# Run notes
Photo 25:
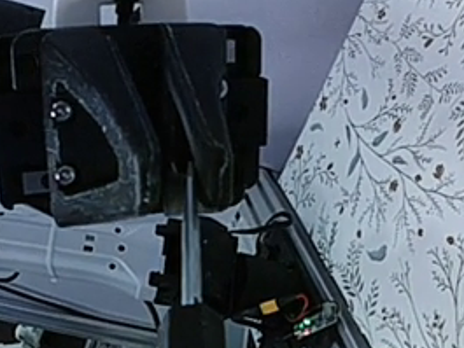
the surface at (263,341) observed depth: 0.632 meters
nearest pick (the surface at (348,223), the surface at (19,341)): the surface at (348,223)
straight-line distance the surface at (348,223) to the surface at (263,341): 0.177 meters
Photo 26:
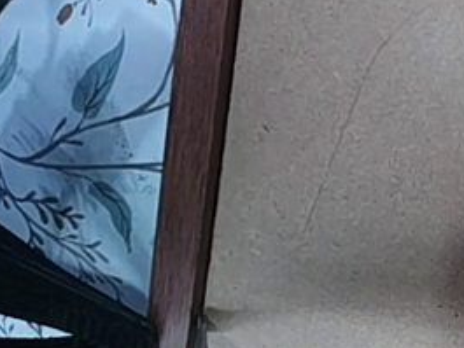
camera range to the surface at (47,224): 0.211 meters
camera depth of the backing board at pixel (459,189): 0.146 meters
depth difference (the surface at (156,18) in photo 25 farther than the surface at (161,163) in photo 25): 0.063 meters
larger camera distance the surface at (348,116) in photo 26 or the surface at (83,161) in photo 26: the surface at (83,161) in photo 26
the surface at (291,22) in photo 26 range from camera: 0.163 meters
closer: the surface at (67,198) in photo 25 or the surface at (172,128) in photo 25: the surface at (172,128) in photo 25
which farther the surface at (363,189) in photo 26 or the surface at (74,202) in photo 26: the surface at (74,202) in photo 26
